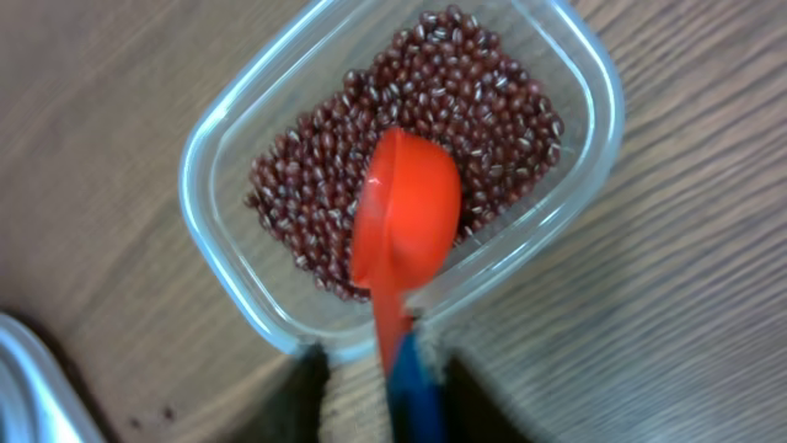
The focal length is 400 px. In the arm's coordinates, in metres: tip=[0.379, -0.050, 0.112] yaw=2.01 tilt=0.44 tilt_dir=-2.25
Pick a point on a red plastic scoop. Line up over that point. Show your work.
Red plastic scoop: pixel (408, 234)
Where the gripper would land: (437, 278)
Error right in the picture ≈ -0.001 m
Error up in the picture ≈ 0.028 m
Picture right, in the arm's axes = (cos(yaw), sin(yaw)) = (cos(2.01), sin(2.01)) = (-0.425, 0.905)
Picture up, in the arm's axes = (-sin(yaw), cos(yaw)) = (-0.905, -0.425)
Move = error right × picture right + error up × picture up = -0.001 × (-0.425, 0.905) + 0.028 × (-0.905, -0.425) = (-0.025, -0.013) m
Target = tip + move = (0.379, -0.050) + (-0.025, -0.013) = (0.354, -0.063) m
Length of the move = √((-0.025)² + (-0.013)²) = 0.028 m
Lined up to begin with (within 0.02 m)? 0.028 ≥ 0.02, so no
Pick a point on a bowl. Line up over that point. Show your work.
Bowl: pixel (340, 31)
Where the gripper would land: (437, 278)
Error right in the picture ≈ -0.033 m
Error up in the picture ≈ 0.106 m
Picture right, in the arm's axes = (cos(yaw), sin(yaw)) = (cos(2.01), sin(2.01)) = (-0.425, 0.905)
Picture up, in the arm's axes = (-sin(yaw), cos(yaw)) = (-0.905, -0.425)
Move = error right × picture right + error up × picture up = -0.033 × (-0.425, 0.905) + 0.106 × (-0.905, -0.425) = (-0.082, -0.075) m
Target = tip + move = (0.379, -0.050) + (-0.082, -0.075) = (0.297, -0.125) m
Length of the move = √((-0.082)² + (-0.075)²) = 0.111 m
Lined up to begin with (within 0.02 m)? 0.111 ≥ 0.02, so no
